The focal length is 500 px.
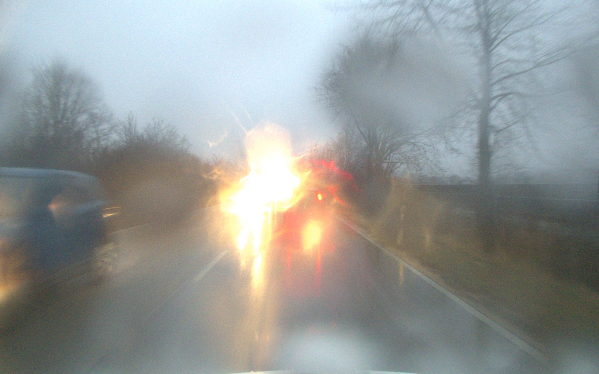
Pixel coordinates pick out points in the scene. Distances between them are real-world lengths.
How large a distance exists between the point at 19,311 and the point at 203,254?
18.2ft

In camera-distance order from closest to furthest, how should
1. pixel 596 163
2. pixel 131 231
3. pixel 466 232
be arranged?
pixel 131 231 → pixel 596 163 → pixel 466 232

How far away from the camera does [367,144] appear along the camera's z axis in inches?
1447

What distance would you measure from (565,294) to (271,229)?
11.7m

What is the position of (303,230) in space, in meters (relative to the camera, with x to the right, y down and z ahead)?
(-0.04, 1.62, 18.48)

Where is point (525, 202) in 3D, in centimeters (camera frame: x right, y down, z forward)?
(672, 54, 1533)

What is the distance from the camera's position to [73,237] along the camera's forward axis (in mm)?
6370

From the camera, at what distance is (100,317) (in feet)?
18.6

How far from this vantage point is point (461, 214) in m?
21.5

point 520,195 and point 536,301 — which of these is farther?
point 520,195

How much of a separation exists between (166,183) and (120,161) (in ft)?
30.0

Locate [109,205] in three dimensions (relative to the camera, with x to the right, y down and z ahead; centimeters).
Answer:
(-304, 33, 787)

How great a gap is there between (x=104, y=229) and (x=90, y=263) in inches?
27.8

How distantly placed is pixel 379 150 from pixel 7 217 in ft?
85.8

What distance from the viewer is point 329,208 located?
60.5 ft

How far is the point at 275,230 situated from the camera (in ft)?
60.0

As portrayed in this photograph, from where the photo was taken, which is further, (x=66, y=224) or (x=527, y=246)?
(x=527, y=246)

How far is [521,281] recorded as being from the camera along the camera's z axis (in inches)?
361

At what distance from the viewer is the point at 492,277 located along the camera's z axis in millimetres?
8725

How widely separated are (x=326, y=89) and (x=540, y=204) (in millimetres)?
20226

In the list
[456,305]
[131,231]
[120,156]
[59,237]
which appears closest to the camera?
[59,237]

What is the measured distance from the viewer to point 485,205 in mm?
13558

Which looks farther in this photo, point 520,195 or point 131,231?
point 520,195
